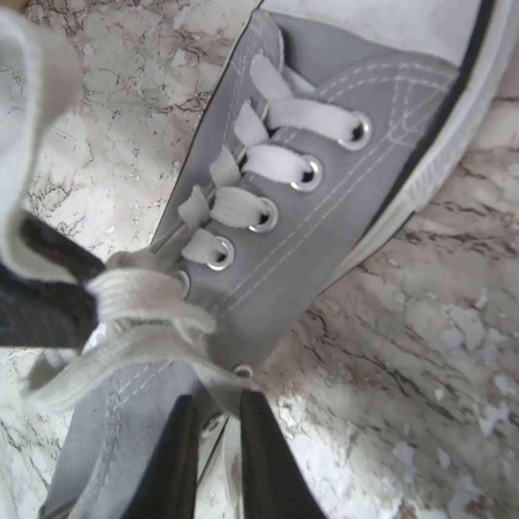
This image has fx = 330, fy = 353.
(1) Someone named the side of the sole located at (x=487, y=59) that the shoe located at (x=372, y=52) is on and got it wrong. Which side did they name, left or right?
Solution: Right.
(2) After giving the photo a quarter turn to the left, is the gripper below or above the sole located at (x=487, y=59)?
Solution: Below.
